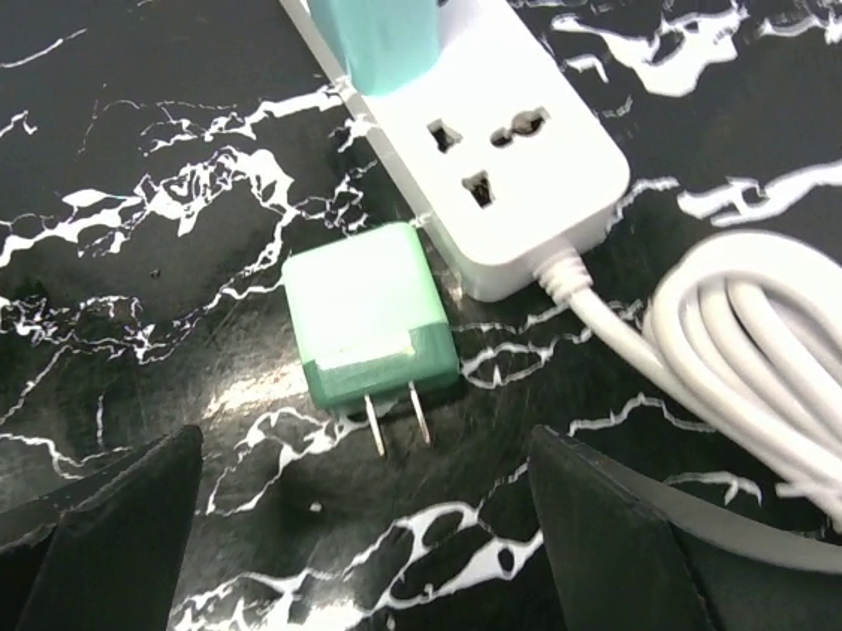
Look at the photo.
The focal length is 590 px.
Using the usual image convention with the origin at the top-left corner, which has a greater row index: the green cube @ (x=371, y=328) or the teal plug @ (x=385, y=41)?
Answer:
The green cube
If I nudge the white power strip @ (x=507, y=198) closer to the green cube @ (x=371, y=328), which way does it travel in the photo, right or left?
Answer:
Left
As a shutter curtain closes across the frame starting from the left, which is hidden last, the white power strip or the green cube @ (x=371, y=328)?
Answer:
The white power strip
